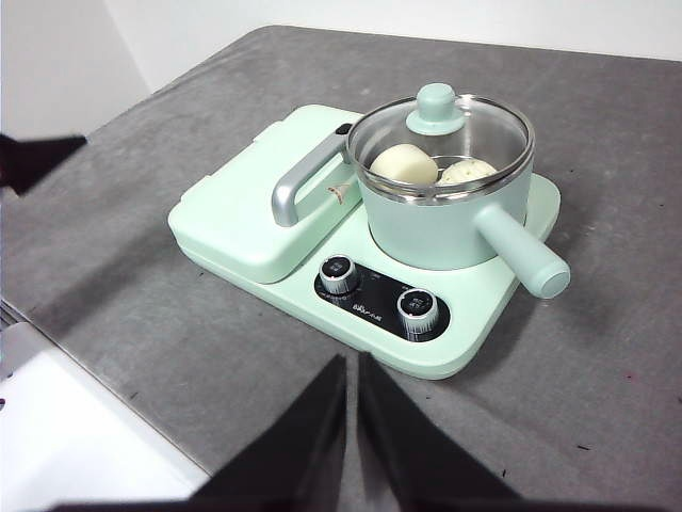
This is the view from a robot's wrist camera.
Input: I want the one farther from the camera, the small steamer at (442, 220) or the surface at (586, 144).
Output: Probably the surface at (586, 144).
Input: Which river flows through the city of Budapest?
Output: The Danube.
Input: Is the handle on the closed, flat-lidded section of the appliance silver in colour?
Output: Yes, it is silver.
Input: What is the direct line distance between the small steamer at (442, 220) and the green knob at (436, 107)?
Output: I get 92 millimetres.
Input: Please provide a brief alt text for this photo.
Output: A mint-green two-part cooking appliance with a lidded pot of pale, rounded food rests on a dark grey surface.
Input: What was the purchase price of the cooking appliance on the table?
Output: The purchase price cannot be determined from the photo.
